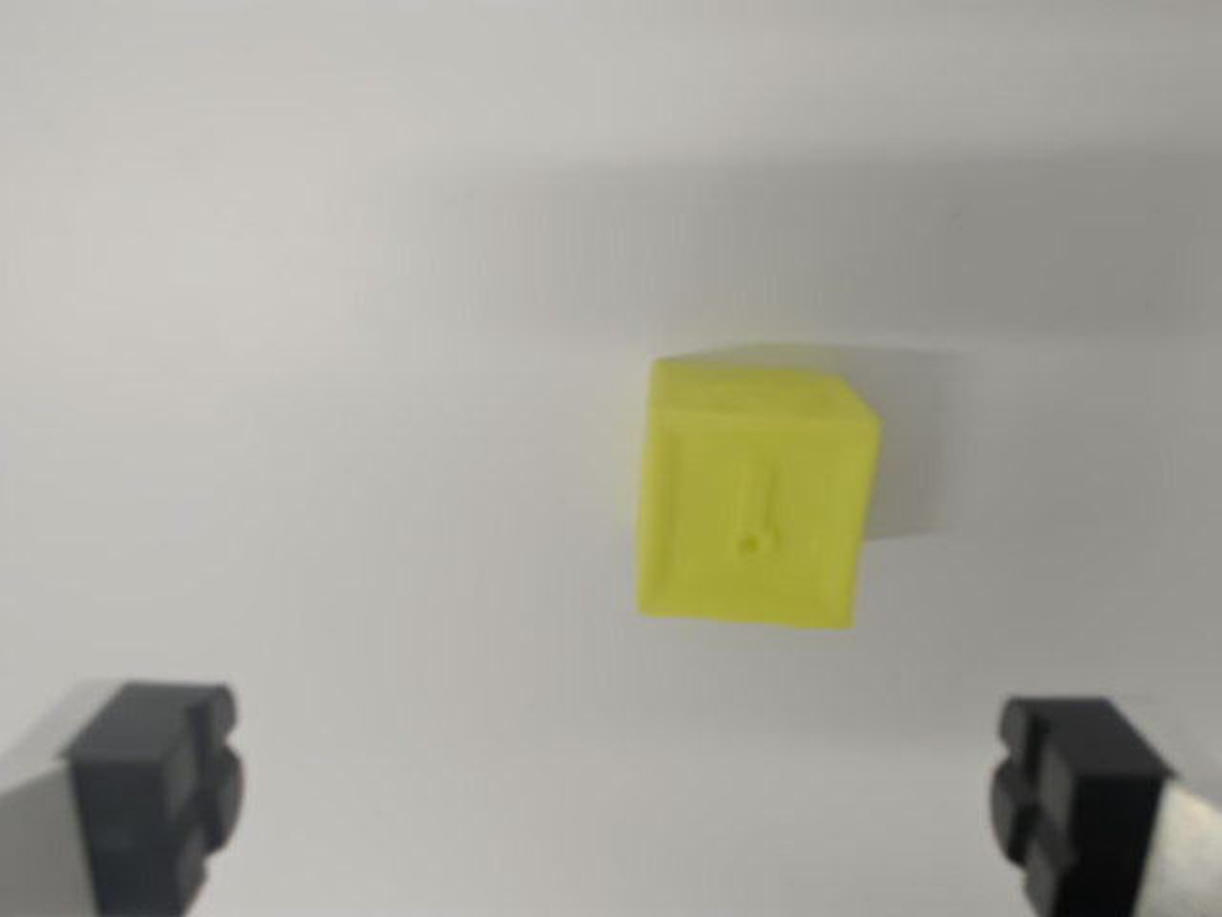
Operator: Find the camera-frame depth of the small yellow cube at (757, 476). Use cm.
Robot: 23.3 centimetres
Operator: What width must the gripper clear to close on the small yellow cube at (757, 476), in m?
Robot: 0.055 metres
